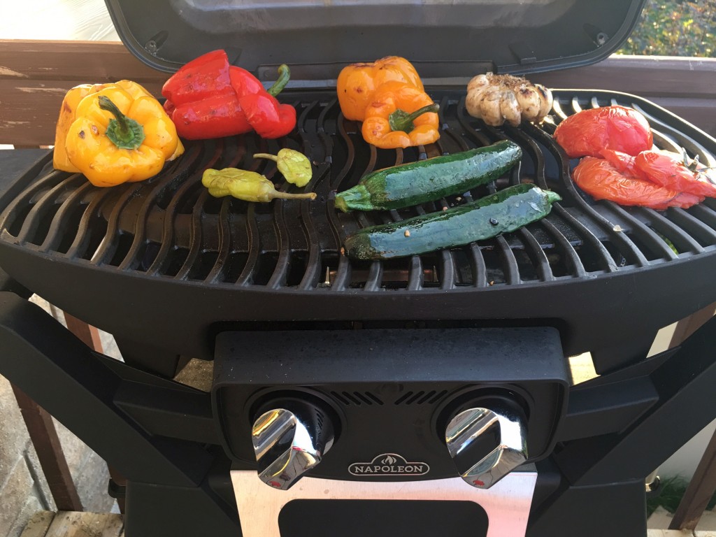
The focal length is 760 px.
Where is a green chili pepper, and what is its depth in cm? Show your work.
Pixel: (245, 186)
Edge pixels: (201, 177), (314, 198)
Size in pixels = sqrt((314 - 201)**2 + (198 - 177)**2) = 115 px
Actual size ~ 9.7 cm
Depth = focal length * actual size / size in pixels = 760 * 9.7 / 115 = 64.1 cm
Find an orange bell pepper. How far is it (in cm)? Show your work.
Pixel: (369, 82)
Edge pixels: (338, 98), (412, 63)
Size in pixels = sqrt((412 - 338)**2 + (98 - 63)**2) = 82 px
Actual size ~ 8.2 cm
Depth = focal length * actual size / size in pixels = 760 * 8.2 / 82 = 76.0 cm
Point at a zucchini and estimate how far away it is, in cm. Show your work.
Pixel: (454, 225)
Edge pixels: (345, 250), (559, 197)
Size in pixels = sqrt((559 - 345)**2 + (250 - 197)**2) = 220 px
Actual size ~ 17.4 cm
Depth = focal length * actual size / size in pixels = 760 * 17.4 / 220 = 60.1 cm
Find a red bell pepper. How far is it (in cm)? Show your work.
Pixel: (225, 100)
Edge pixels: (161, 89), (295, 113)
Size in pixels = sqrt((295 - 161)**2 + (113 - 89)**2) = 136 px
Actual size ~ 13.2 cm
Depth = focal length * actual size / size in pixels = 760 * 13.2 / 136 = 73.8 cm
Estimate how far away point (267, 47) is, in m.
0.818
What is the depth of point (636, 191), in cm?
63.1
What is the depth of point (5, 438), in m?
1.004
